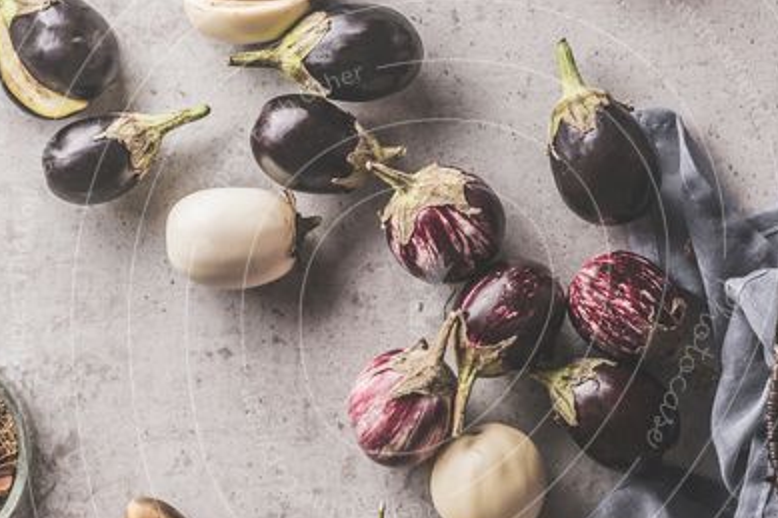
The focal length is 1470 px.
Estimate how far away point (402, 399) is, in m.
0.905
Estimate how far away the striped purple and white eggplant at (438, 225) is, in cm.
91.0
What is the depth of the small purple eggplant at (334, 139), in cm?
91.8
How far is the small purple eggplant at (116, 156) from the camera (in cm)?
93.6
